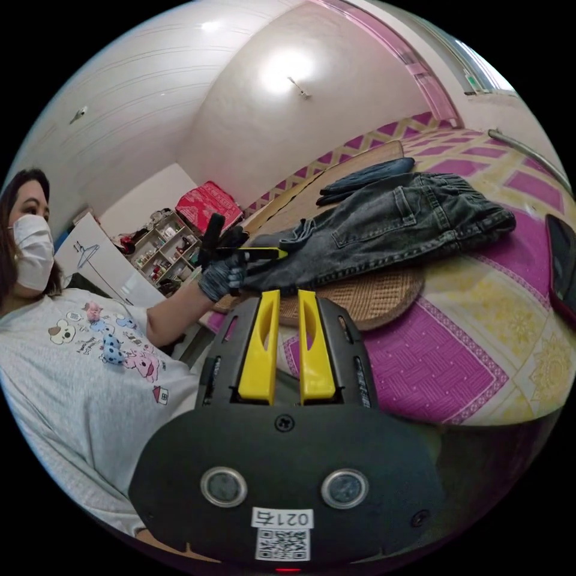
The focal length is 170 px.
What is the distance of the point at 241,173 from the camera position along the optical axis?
2.505m

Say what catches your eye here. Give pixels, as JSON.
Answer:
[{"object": "hem", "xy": [300, 231]}, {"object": "jeans", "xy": [396, 222]}, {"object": "dark phone", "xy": [561, 264]}, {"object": "white printed shirt", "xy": [90, 360]}, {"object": "purple patterned sheet", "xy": [432, 360]}]

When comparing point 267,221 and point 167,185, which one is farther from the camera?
point 167,185

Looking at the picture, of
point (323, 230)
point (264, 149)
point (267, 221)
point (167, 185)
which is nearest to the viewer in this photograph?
point (323, 230)

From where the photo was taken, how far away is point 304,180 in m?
2.069

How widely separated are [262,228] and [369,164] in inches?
31.31

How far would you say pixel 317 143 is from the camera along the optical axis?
5.277 feet

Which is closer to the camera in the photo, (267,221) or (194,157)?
(267,221)

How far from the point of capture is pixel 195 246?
9.857 feet

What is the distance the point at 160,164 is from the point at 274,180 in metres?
2.883

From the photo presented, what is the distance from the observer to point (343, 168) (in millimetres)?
1169

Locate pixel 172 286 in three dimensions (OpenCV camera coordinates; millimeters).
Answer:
(-1914, -94, 2383)

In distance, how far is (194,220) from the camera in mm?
2712

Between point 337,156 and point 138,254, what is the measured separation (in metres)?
3.604

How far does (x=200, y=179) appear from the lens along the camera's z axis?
300.5 centimetres

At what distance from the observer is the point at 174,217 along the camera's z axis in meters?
2.748

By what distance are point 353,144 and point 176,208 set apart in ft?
10.106

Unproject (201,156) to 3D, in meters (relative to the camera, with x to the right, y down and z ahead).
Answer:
(-1.796, -2.748, 2.499)
